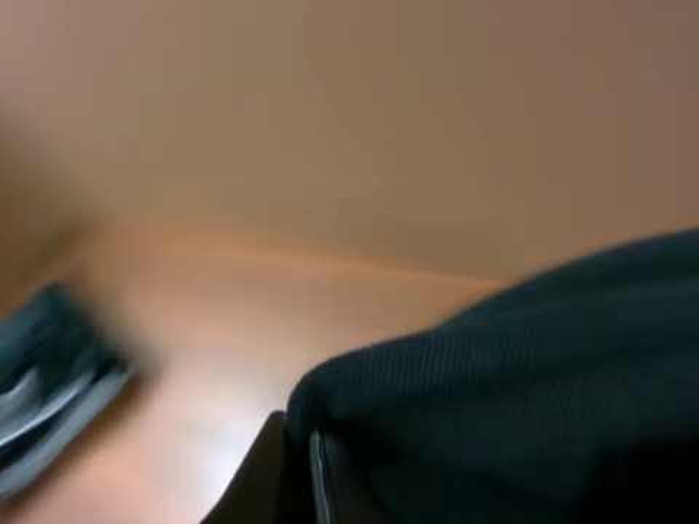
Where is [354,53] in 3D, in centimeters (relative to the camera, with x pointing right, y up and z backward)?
(0.3, 17.8, -40.3)

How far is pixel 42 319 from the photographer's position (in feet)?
1.871

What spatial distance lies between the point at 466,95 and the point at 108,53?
418mm

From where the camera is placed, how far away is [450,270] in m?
0.560

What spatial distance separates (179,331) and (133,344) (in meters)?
0.075

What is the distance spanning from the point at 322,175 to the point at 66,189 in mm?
592

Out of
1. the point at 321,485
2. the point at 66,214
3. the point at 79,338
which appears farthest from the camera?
the point at 66,214

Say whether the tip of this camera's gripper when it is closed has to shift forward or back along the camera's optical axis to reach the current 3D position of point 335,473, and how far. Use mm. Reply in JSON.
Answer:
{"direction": "back", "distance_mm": 28}

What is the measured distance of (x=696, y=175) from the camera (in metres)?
0.372

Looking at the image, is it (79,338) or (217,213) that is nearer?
(79,338)

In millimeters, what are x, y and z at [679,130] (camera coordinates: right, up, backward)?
(227, 91, -351)

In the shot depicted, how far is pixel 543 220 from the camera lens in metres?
0.466

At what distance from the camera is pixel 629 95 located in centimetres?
34.4

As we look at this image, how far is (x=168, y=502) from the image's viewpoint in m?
0.463

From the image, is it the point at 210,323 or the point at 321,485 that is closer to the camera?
the point at 321,485

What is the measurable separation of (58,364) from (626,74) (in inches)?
25.05

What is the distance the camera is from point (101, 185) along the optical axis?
0.791 meters

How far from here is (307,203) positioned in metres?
0.586

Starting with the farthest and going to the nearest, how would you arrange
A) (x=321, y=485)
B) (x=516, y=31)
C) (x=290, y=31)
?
1. (x=290, y=31)
2. (x=516, y=31)
3. (x=321, y=485)

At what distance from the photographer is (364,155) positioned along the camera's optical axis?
19.30 inches

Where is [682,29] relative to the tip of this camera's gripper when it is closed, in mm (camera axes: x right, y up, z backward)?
(207, 173, -208)

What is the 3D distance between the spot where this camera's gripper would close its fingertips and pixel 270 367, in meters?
0.461

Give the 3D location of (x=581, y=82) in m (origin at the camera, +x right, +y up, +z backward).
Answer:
(0.162, 0.127, -0.350)

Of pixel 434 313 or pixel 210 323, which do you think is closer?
pixel 434 313

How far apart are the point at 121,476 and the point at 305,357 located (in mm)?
243

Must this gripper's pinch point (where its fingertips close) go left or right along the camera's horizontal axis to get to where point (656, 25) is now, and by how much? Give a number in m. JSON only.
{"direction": "right", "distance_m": 0.195}

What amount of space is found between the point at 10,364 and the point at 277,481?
25.01 inches
